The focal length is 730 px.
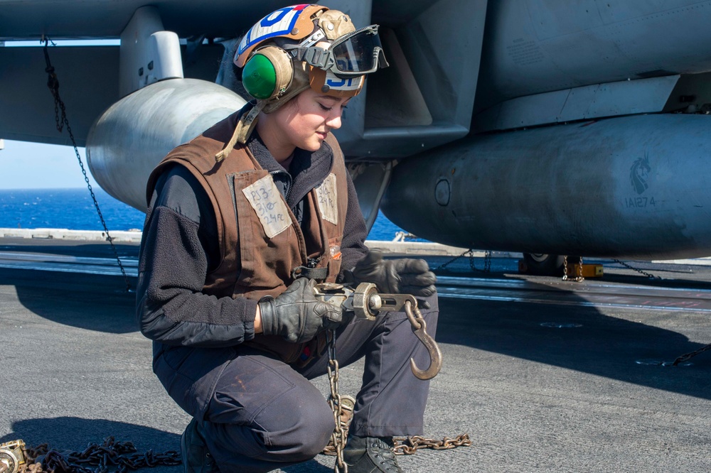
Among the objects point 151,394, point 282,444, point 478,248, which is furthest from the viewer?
point 478,248

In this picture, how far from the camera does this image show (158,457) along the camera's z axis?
110 inches

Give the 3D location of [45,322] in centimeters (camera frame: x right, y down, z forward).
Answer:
(-247, 69, 584)

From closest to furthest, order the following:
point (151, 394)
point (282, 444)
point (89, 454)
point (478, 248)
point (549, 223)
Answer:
1. point (282, 444)
2. point (89, 454)
3. point (151, 394)
4. point (549, 223)
5. point (478, 248)

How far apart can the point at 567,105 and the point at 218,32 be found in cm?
357

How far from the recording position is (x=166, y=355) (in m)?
2.33

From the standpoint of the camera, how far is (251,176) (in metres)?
2.29

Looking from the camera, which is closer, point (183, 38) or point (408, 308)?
point (408, 308)

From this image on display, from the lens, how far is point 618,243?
515 cm

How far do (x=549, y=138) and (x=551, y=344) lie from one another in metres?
1.70

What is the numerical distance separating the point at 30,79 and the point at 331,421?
717 cm

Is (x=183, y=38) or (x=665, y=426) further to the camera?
(x=183, y=38)

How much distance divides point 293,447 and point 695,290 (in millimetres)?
6821

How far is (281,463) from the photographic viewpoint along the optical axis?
2166mm

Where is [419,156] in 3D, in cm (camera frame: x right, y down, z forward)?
(63, -79, 721)

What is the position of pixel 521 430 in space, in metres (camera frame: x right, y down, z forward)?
(0.70, 0.82, 3.11)

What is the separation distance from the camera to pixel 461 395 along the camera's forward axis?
12.1ft

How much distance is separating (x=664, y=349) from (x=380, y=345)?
293 centimetres

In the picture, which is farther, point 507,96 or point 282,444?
point 507,96

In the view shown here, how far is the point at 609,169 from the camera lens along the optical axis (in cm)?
506

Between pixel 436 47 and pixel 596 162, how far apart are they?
6.13 ft

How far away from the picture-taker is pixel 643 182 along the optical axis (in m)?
4.87

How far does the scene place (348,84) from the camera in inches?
91.5
